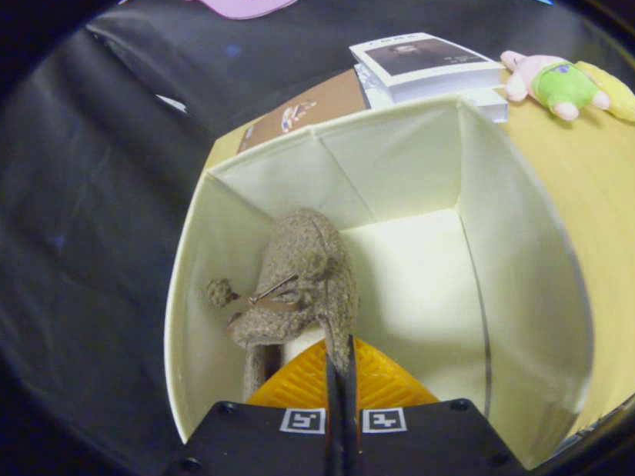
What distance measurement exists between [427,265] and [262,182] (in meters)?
0.181

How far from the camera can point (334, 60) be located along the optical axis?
1.795 ft

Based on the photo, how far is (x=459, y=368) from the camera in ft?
0.589

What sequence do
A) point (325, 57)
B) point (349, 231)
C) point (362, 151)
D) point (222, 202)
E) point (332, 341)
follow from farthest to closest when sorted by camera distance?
point (325, 57)
point (349, 231)
point (222, 202)
point (362, 151)
point (332, 341)

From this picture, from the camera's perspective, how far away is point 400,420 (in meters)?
0.056

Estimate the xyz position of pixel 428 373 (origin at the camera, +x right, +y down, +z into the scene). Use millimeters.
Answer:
(103, 151, 193)

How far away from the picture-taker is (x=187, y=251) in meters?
0.158

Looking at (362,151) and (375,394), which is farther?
(362,151)

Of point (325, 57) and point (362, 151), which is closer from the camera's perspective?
point (362, 151)

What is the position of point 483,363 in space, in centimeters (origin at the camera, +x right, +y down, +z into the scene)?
(15.1, 13.4, 16.8)

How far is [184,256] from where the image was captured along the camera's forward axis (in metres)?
0.155

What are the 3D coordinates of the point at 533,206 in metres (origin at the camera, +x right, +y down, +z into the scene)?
(0.093, -0.017, 0.080)

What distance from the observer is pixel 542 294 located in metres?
0.080

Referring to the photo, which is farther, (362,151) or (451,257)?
(451,257)

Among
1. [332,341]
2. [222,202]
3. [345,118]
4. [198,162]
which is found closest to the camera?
[332,341]

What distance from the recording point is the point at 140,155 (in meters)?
0.559

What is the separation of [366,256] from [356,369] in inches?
7.16

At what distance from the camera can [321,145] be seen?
0.167m

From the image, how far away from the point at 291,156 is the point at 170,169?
0.672 meters

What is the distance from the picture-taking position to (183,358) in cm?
12.2

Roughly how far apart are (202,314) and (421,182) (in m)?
0.208

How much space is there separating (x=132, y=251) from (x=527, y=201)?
71.3 centimetres
